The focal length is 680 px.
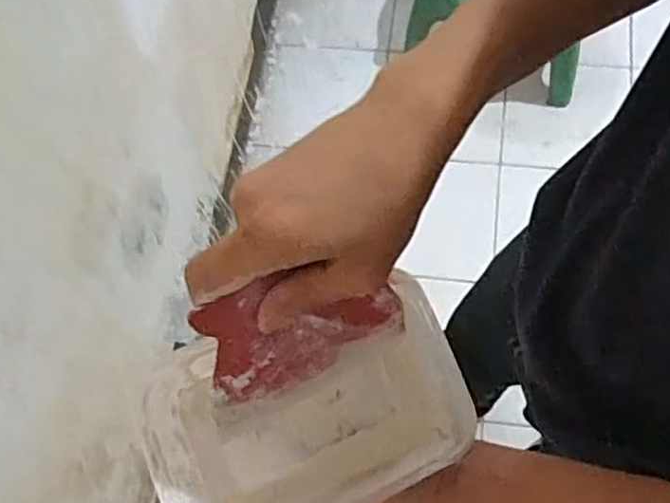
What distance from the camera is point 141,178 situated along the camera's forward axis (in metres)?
1.156

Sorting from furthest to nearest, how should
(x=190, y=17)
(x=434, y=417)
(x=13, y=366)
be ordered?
(x=190, y=17)
(x=13, y=366)
(x=434, y=417)

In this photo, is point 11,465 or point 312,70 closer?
point 11,465

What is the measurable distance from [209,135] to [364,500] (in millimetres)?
1287

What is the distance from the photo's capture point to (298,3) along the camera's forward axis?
1878 millimetres

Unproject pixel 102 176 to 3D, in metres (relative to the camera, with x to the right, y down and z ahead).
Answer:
(-0.341, -0.110, 1.027)

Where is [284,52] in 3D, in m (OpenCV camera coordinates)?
(-0.132, -0.523, 1.827)

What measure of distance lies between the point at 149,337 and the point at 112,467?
0.225m

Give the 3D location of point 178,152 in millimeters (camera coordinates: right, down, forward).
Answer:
(-316, -201, 1415)

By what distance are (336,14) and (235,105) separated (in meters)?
0.466

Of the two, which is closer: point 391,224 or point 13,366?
point 391,224

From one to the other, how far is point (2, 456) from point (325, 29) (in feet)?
4.557

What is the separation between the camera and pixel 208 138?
5.038 ft

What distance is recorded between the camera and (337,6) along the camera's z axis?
1880mm

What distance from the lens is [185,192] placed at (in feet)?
4.723

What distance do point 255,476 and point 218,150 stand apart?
4.053ft

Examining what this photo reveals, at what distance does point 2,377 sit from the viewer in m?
0.811

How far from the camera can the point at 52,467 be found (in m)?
0.950

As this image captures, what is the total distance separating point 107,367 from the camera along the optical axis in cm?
108.1

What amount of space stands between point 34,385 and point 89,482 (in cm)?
24.5

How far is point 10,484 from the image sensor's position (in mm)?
858

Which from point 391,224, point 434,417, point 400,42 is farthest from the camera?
point 400,42

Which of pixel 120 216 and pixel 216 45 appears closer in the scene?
pixel 120 216
